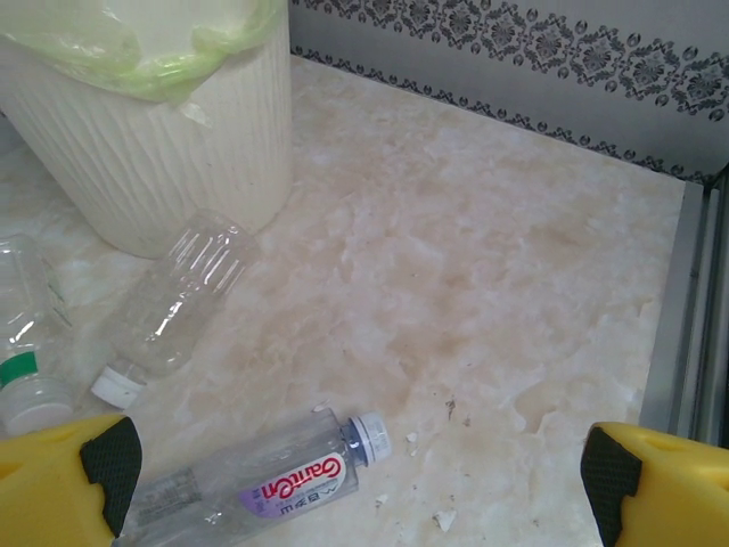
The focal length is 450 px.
Quick one: depth of the white cap at column 119, row 386, in cm? Tell me briefly. Along the camera's viewing axis, the white cap at column 119, row 386 is 31.9 centimetres out.
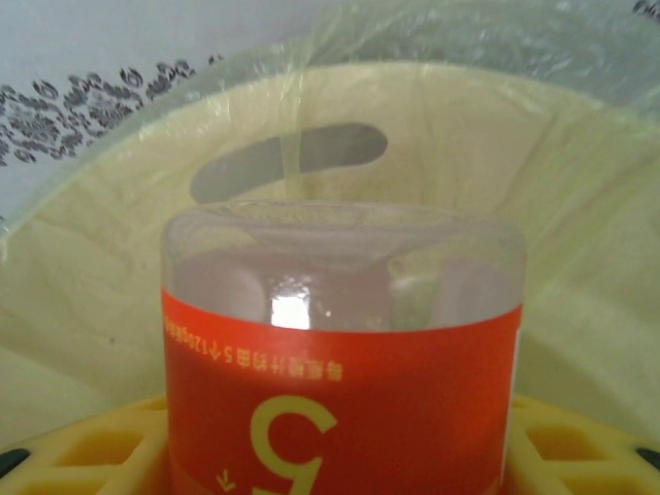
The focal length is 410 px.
Quick one: depth of the spot at column 399, row 161, in cm? Tell me briefly. Along the camera's viewing axis, the spot at column 399, row 161 is 18.8 centimetres out.
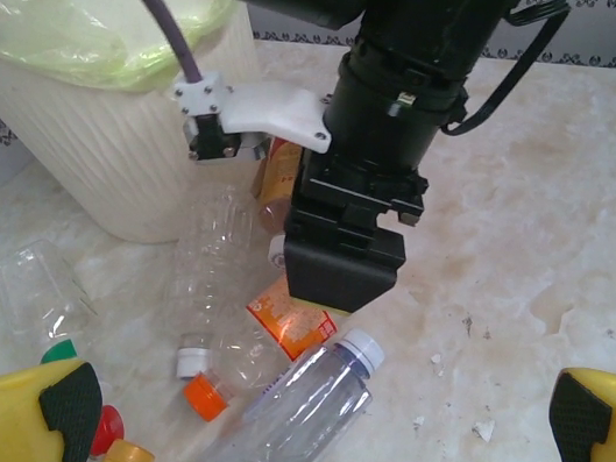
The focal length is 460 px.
Quick one: depth of the spot at column 429, row 429, in cm? Tell me briefly. Along the camera's viewing axis, the spot at column 429, row 429 is 31.1 centimetres out.
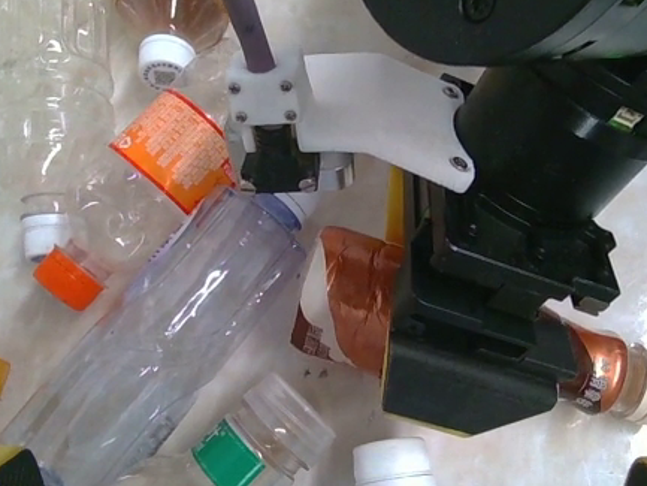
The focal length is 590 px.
Quick one: depth of the spot at column 135, row 407, in cm? Tell me briefly. Along the camera's viewing axis, the spot at column 135, row 407 is 25.7 centimetres out.
